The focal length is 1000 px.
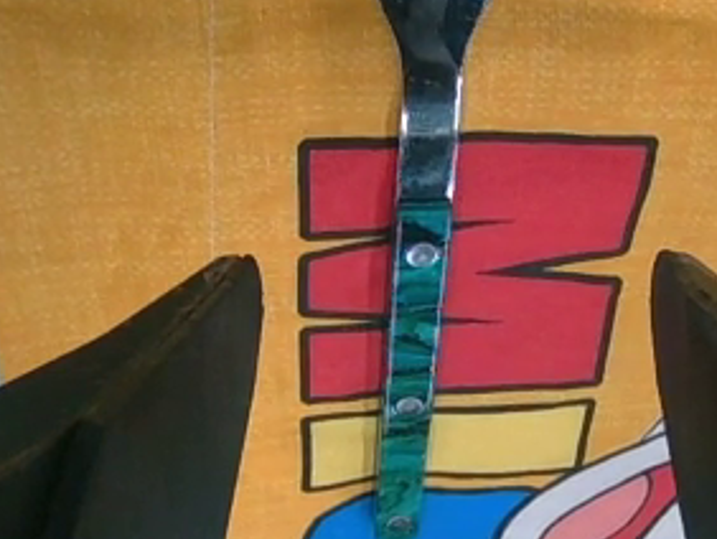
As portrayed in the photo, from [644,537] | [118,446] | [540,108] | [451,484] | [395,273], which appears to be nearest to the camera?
[118,446]

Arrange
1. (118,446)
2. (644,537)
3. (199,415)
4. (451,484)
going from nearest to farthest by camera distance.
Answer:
(118,446) < (199,415) < (451,484) < (644,537)

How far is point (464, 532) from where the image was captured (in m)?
0.28

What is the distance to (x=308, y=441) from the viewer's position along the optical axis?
0.817 feet

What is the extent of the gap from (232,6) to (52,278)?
0.233ft

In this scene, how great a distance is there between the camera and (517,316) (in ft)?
0.76

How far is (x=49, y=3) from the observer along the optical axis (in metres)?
0.17

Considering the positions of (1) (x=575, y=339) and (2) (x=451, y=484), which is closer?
(1) (x=575, y=339)

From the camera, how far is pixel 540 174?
20.4cm

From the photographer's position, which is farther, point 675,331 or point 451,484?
point 451,484

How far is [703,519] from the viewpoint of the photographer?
0.390 ft

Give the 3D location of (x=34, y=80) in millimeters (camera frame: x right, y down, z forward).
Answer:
(-57, -34, 179)

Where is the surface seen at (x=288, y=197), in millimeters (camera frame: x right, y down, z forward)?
(-14, -15, 201)

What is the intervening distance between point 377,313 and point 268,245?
32 millimetres

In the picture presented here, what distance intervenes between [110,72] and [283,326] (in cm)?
7.1

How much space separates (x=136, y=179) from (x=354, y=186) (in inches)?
1.67

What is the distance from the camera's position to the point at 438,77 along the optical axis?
18.5cm

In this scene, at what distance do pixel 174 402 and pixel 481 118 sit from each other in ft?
0.34

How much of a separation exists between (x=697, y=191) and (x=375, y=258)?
0.236ft

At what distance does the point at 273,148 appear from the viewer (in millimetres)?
193

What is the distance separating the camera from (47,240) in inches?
7.94

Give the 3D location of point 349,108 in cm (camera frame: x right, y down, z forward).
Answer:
(-0.2, -3.1, 18.9)

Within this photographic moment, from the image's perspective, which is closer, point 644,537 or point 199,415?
point 199,415
